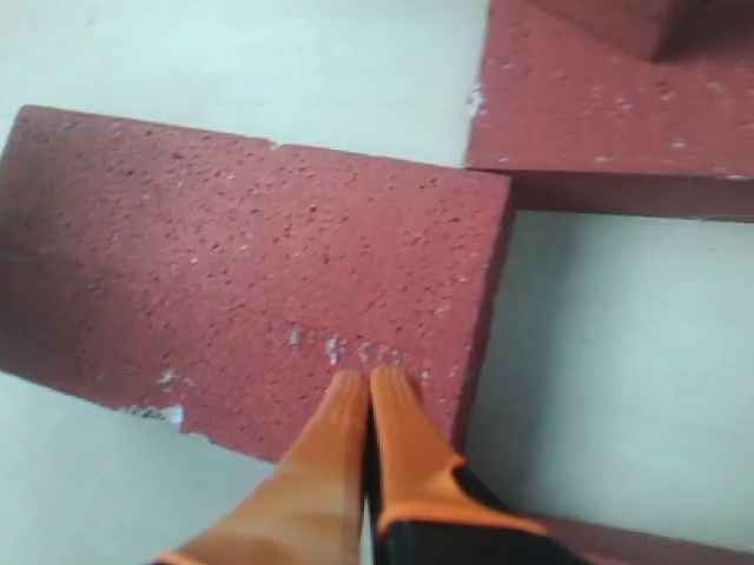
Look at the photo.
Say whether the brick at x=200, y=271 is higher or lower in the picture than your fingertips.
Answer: higher
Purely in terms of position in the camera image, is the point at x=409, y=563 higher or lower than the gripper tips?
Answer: lower
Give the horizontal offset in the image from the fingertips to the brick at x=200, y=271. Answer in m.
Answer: left by 0.065
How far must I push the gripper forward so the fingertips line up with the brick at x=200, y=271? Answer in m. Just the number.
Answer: 0.106
